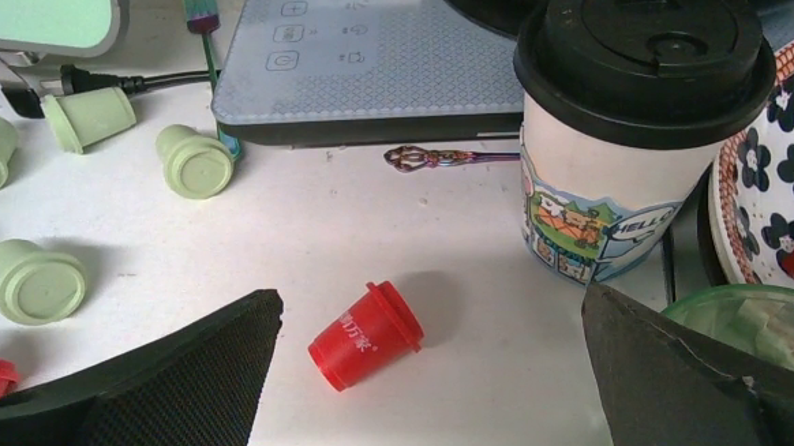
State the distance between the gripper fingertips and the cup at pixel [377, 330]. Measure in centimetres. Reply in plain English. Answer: The cup at pixel [377, 330] is 7.5 centimetres away.
